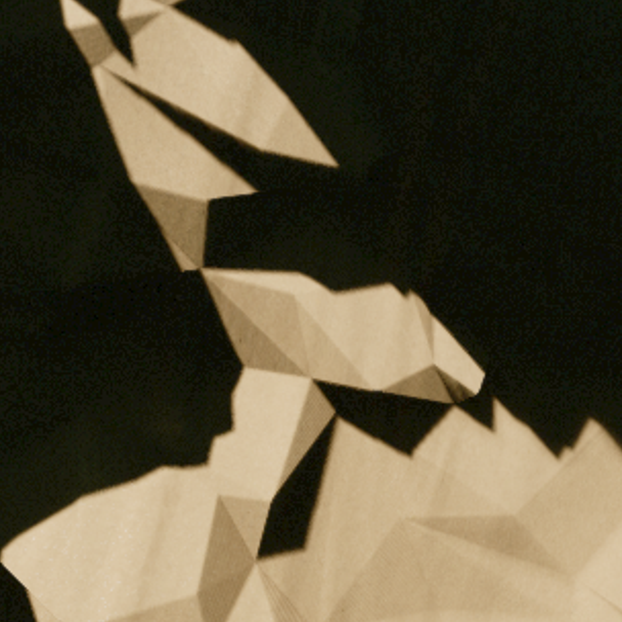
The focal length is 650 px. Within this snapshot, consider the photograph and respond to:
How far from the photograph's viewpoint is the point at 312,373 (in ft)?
15.9

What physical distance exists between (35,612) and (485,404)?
357 cm

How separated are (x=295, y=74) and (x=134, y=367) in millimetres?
2277

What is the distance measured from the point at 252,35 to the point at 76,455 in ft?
9.84

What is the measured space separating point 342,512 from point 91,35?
11.6 ft

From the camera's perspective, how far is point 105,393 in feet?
16.0

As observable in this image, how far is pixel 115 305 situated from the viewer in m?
4.90

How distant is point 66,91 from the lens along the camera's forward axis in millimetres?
4626

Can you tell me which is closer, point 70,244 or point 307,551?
point 70,244

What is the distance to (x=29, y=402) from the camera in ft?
15.8

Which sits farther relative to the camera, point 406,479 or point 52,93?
point 406,479

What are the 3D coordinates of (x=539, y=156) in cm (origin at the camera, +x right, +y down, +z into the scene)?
(158, -103, 458)

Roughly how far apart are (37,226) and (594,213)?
145 inches

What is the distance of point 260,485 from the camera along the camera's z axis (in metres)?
4.68

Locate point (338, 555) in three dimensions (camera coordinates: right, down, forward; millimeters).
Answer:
(216, 1912, 4867)

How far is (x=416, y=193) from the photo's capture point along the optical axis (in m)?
4.99

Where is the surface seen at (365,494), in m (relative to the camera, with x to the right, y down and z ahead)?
(0.43, 1.44, 4.94)

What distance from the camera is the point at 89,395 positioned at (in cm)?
486

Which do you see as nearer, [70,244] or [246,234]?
[70,244]

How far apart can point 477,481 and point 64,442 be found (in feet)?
9.99

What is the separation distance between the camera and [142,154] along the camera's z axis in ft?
15.1
